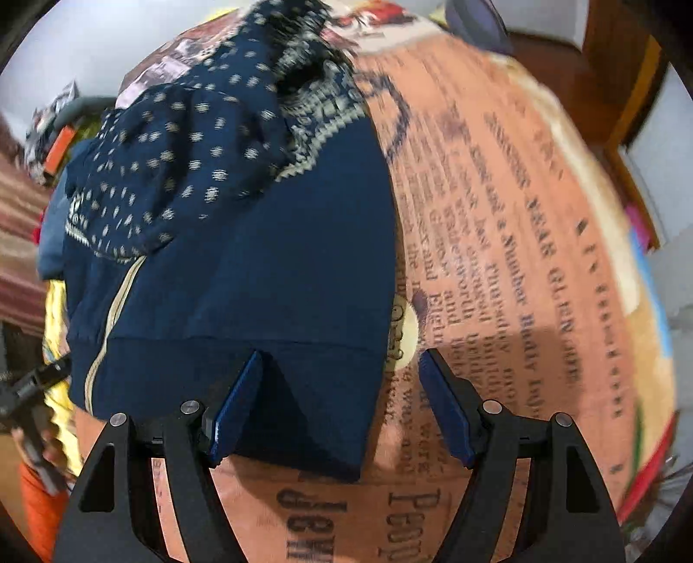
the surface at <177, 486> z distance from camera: 40 mm
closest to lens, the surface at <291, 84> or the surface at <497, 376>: the surface at <497, 376>
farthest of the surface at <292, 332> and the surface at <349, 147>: the surface at <349, 147>
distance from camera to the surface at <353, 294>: 126 mm
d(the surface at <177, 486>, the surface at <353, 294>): 105 mm
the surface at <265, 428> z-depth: 105 mm
